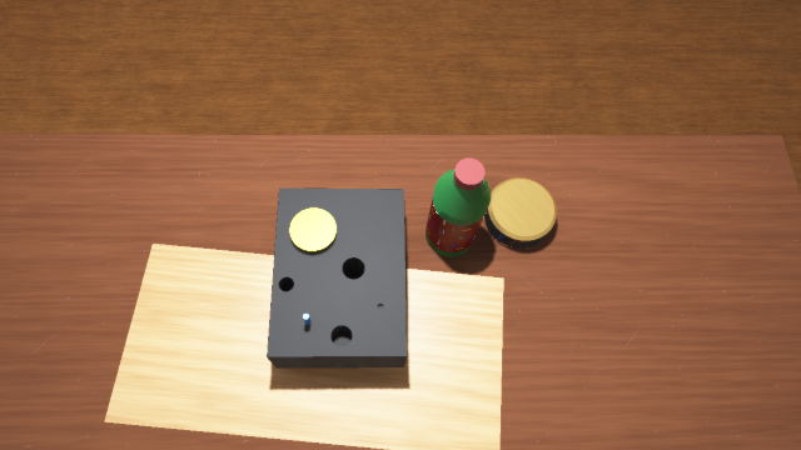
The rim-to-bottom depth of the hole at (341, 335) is 1 in.
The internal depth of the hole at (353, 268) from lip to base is 2 in.
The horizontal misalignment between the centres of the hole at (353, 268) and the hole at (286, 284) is 3 in.
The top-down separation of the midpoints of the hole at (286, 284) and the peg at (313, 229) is 3 in.
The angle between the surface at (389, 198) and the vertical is 90°.
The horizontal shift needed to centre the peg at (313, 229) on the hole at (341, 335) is 5 in.
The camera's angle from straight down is 23°.
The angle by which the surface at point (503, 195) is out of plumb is 89°.
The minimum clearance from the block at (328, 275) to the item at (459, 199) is 1 in.
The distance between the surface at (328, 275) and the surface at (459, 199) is 7 in.
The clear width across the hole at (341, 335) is 1 in.
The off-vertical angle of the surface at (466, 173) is 90°.
